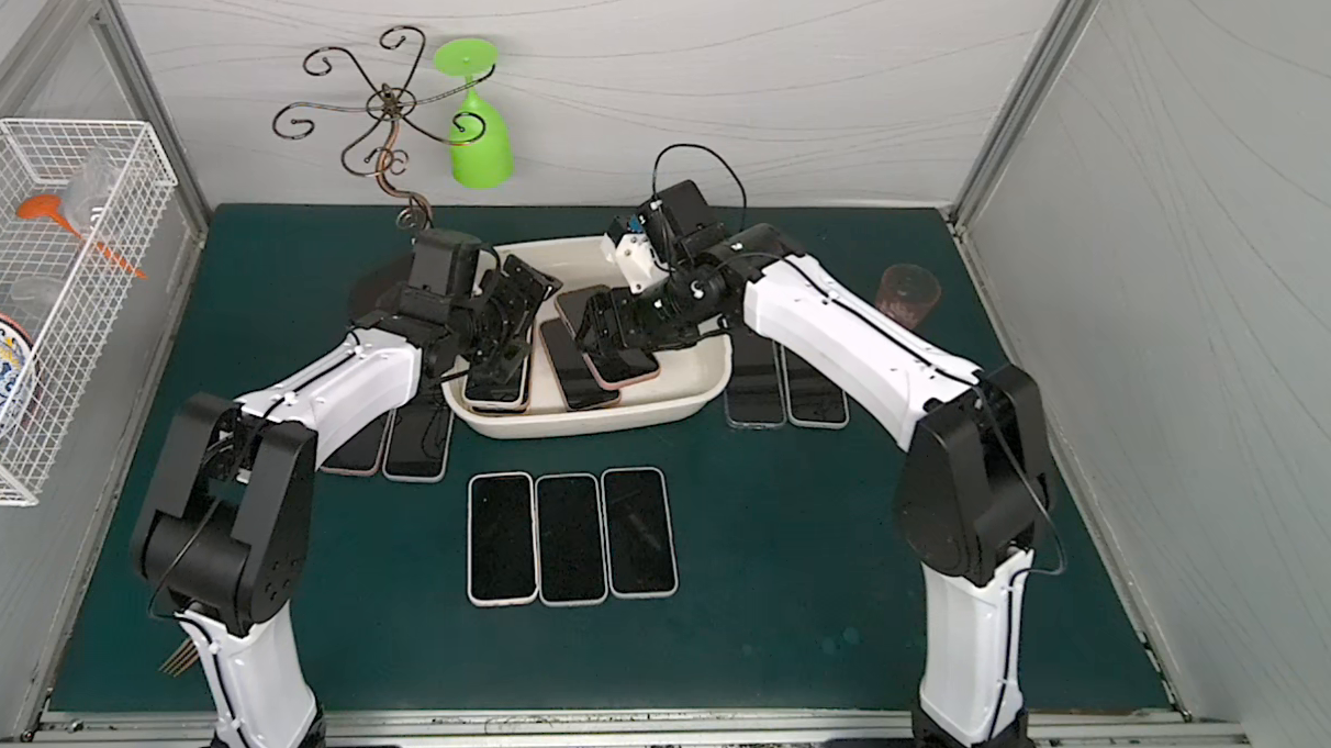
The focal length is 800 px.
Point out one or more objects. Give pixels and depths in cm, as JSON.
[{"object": "green plastic goblet", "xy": [481, 154], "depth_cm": 101.5}, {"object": "black wire cup stand", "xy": [373, 151], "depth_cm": 84.3}]
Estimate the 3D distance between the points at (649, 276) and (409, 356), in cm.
28.3
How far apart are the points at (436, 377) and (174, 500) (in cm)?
26.0
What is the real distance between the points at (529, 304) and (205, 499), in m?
0.390
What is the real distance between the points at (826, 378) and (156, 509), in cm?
48.0
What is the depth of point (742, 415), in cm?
100.4
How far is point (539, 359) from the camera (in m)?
1.067
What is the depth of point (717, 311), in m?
0.684
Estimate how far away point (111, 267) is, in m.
0.708
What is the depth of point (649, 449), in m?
1.002
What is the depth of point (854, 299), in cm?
61.6
